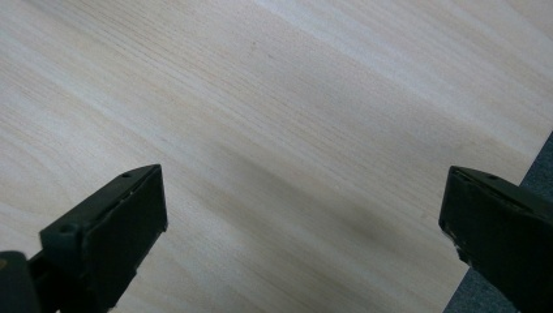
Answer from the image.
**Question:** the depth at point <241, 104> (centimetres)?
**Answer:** From the viewpoint of this photo, point <241, 104> is 12.9 cm away.

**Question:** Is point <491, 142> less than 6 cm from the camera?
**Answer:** no

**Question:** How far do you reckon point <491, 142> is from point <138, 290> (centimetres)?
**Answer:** In the real scene, point <491, 142> and point <138, 290> are separated by 17.1 cm, point to point.

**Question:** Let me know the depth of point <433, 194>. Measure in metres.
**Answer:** The depth of point <433, 194> is 0.123 m.

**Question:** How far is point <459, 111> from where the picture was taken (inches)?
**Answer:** The distance from the camera to point <459, 111> is 4.8 in.

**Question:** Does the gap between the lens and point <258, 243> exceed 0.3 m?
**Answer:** no

